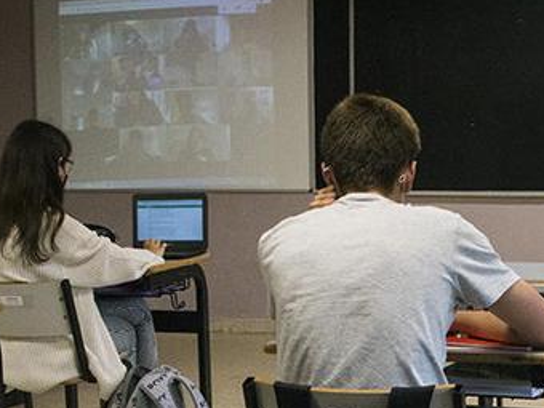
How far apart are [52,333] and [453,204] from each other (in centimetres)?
344

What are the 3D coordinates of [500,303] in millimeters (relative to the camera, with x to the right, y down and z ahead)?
(437, 191, 2138)

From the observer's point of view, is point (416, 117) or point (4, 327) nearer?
point (4, 327)

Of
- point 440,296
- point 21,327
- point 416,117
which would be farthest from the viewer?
point 416,117

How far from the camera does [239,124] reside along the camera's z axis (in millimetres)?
6869

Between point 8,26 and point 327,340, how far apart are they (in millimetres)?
5837

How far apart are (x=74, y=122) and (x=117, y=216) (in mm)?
655

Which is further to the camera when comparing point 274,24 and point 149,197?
point 274,24

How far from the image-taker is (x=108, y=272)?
3.52m

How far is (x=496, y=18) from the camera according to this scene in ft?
20.3

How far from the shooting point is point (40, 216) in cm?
353

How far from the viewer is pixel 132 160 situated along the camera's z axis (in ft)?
23.5

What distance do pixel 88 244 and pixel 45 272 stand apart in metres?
0.15

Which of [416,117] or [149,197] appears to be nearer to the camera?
[149,197]

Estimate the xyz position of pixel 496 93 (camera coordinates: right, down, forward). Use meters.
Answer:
(1.25, -0.62, 6.20)

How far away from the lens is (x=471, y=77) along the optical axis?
6.25 meters

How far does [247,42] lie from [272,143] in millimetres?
620

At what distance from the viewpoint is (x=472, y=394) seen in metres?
2.89

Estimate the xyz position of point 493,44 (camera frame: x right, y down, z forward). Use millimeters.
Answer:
(1232, -895, 6204)

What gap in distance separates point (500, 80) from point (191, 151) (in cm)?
197

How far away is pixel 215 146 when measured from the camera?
22.8 ft

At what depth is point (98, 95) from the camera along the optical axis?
7.22m

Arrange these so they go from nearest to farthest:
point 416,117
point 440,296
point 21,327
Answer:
point 440,296
point 21,327
point 416,117
